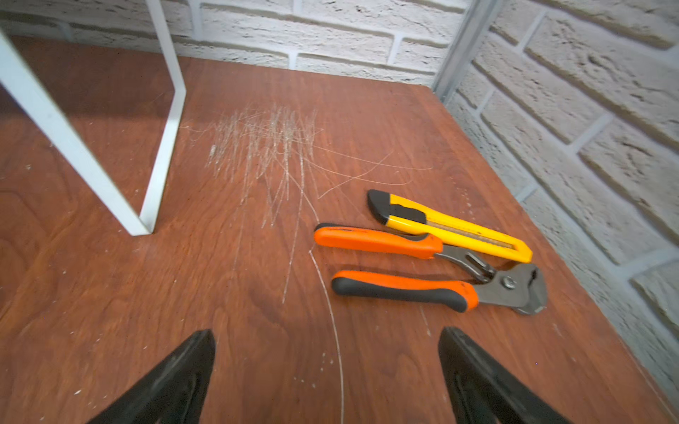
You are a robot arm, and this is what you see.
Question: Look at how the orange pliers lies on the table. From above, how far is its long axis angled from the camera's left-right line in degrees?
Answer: 1 degree.

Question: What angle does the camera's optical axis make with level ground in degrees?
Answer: 48 degrees.

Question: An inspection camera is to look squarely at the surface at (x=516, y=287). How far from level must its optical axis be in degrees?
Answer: 78 degrees.

